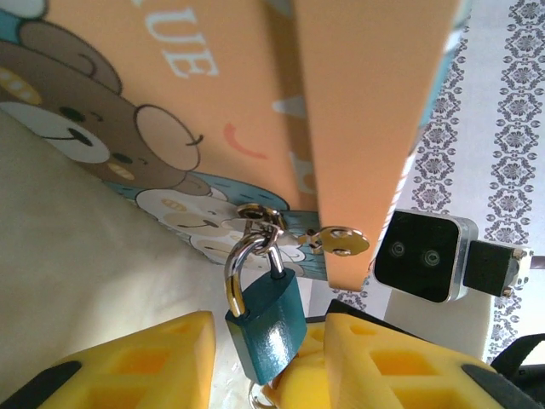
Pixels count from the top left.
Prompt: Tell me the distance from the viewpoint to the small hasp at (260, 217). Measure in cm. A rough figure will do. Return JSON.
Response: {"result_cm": 9}

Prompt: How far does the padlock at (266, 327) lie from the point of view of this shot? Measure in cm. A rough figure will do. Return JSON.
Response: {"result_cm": 10}

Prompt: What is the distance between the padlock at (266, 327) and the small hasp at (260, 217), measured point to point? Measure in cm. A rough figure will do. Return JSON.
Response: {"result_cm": 3}

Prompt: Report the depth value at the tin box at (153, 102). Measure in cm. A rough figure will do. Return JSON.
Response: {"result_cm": 5}

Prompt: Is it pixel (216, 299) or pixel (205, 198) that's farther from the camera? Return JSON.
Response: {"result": "pixel (216, 299)"}

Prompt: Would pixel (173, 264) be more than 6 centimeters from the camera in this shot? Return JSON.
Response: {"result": true}

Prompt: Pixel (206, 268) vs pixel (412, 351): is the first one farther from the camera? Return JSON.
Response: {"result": true}

